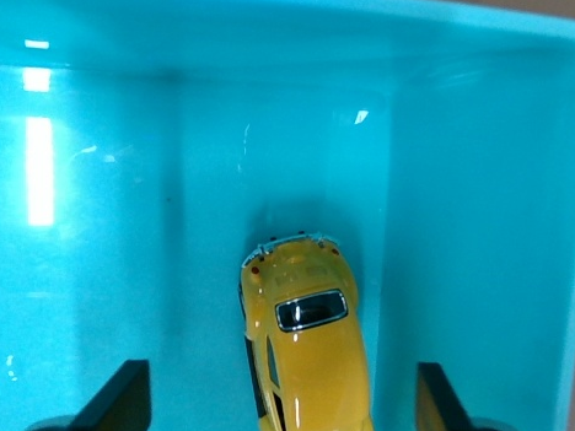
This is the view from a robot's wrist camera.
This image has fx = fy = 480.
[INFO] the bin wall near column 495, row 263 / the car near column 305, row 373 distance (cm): 8.0
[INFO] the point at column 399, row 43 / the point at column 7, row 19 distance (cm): 9.2
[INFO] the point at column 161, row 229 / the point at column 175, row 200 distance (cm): 1.2
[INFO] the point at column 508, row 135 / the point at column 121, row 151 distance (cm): 13.3
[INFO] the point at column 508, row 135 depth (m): 0.137
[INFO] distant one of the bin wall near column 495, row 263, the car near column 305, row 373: car
